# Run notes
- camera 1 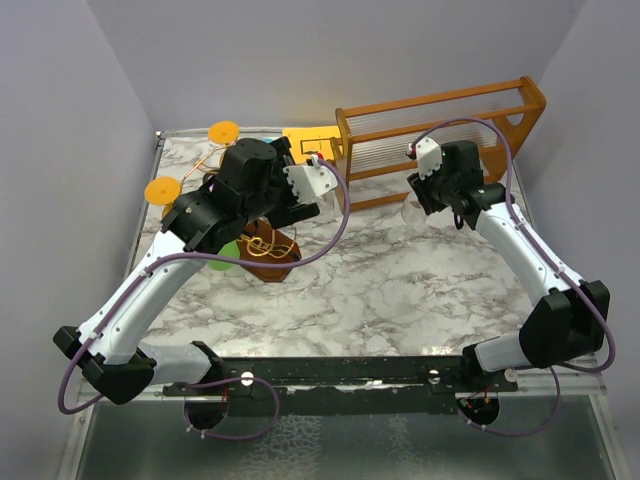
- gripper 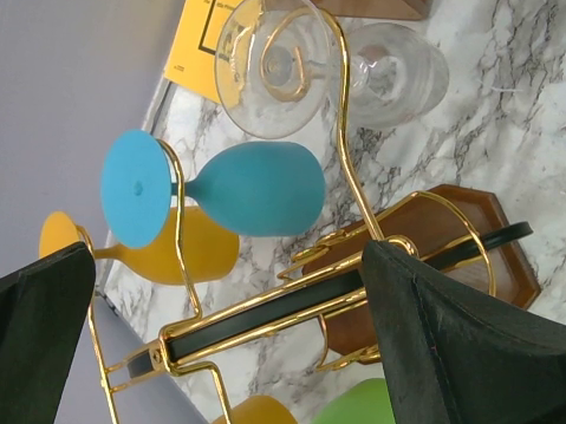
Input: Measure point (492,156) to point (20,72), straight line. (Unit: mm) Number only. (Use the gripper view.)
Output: 529
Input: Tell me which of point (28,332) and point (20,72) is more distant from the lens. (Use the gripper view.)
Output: point (20,72)
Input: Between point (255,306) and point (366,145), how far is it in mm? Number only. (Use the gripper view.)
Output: 308
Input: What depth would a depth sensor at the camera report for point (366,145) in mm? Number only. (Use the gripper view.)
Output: 488
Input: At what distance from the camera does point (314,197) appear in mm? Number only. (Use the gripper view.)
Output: 390
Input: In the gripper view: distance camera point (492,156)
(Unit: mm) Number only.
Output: 419
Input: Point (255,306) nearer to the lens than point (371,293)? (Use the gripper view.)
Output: No
